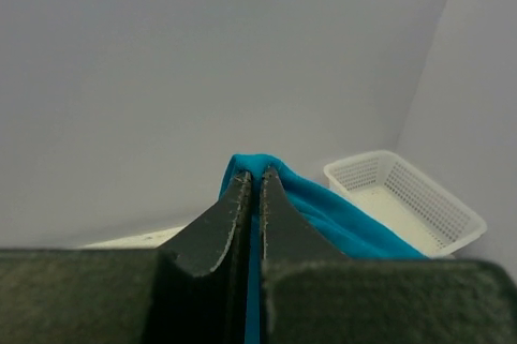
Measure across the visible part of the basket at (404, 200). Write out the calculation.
Real span ≈ 36.0 cm
Opposite edges: (345, 158), (467, 244)
Apparent span = √((467 − 345)² + (244 − 158)²) = 149 px
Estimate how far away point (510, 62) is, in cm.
90.8
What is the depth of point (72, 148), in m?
0.76
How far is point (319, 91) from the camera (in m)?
0.97
